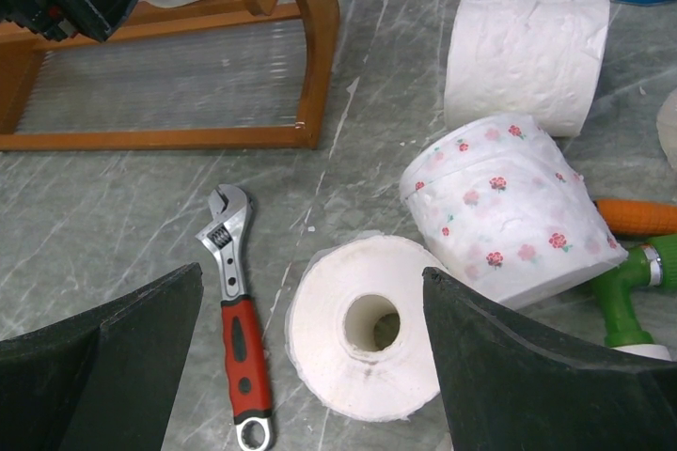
Looking at the plain white roll at <528, 42> and the printed roll at <511, 225>, the one lying farther from the gripper's fingertips is the plain white roll.
With respect to the adjustable wrench at <229, 202>, the fingertips show up on the right side of the frame.
The answer for where the orange handle at <634, 216> is vertically in the image relative to the plain white roll at <528, 42> is down.
toward the adjustable wrench at <229, 202>, the camera-relative depth direction for the plain white roll at <528, 42>: farther
In the image, the sideways direction toward the orange handle at <634, 216> for the gripper is right.
The way the plain white roll at <528, 42> must go, vertically in the frame, to land at the adjustable wrench at <229, 202> is down.
